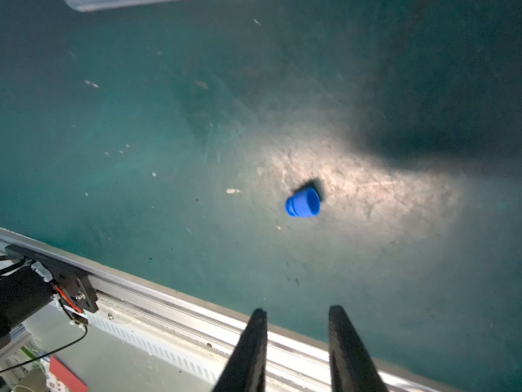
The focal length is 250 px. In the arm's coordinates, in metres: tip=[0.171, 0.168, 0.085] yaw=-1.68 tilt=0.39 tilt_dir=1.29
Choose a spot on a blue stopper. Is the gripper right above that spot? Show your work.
Blue stopper: pixel (303, 203)
Where the gripper would land: (338, 223)
Gap right in the image ≈ -0.021 m
Gap up in the image ≈ 0.013 m
Image right, in the arm's axes = (cos(yaw), sin(yaw)) = (cos(-1.68), sin(-1.68)) = (-0.109, -0.994)
Image up, in the arm's axes = (-sin(yaw), cos(yaw)) = (0.994, -0.109)
Move = gap right × image right + gap up × image up = -0.021 × (-0.109, -0.994) + 0.013 × (0.994, -0.109) = (0.015, 0.019) m
Target = tip + move = (0.171, 0.168) + (0.015, 0.019) = (0.186, 0.187) m
Distance to move = √(0.015² + 0.019²) = 0.024 m
Lined up (within 0.02 m)? 0.024 ≥ 0.02, so no
